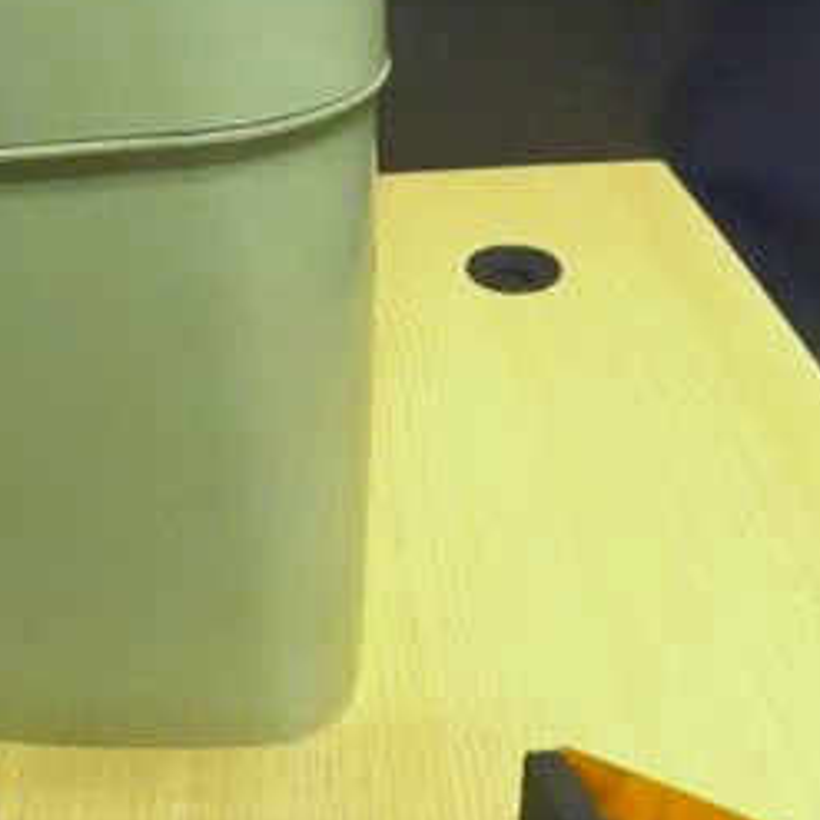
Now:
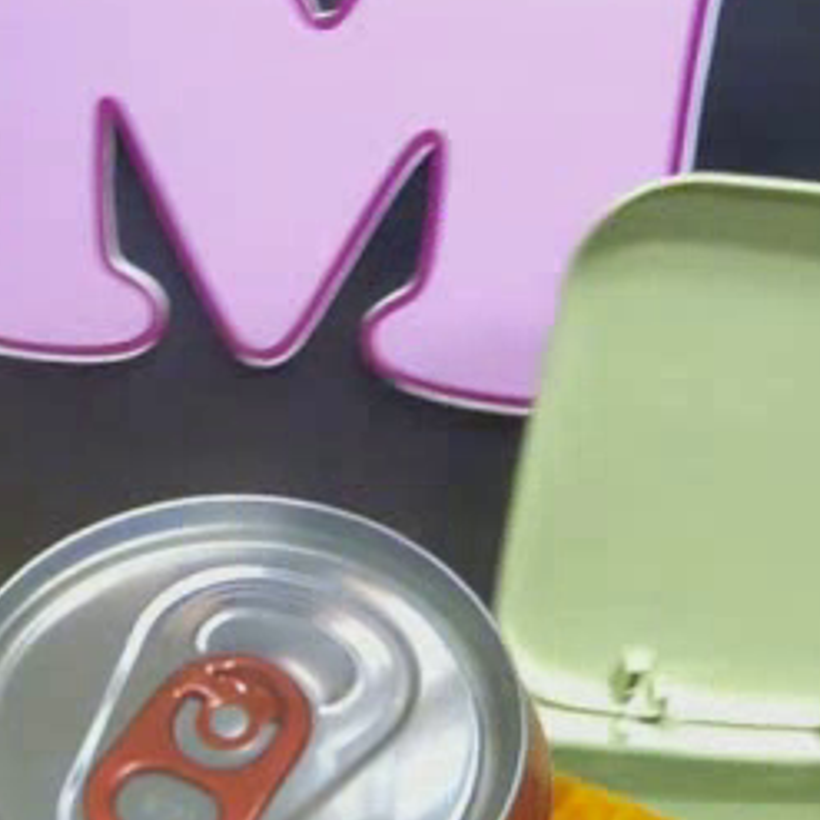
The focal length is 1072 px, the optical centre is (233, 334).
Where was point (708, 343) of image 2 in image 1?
out of view
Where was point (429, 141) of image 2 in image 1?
out of view
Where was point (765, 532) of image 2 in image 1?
out of view
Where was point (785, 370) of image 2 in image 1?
out of view
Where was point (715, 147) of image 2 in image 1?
out of view
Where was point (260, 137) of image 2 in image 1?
out of view
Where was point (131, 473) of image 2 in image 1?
out of view
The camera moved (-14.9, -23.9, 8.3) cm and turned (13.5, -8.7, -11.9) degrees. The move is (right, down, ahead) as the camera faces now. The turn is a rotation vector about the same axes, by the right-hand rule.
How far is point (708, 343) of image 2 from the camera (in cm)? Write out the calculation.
In image 1: out of view, so can't triangulate
Depth by eye ≈ 25.6 cm
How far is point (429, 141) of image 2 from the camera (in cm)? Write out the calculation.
In image 1: out of view, so can't triangulate
Depth by eye ≈ 40.7 cm
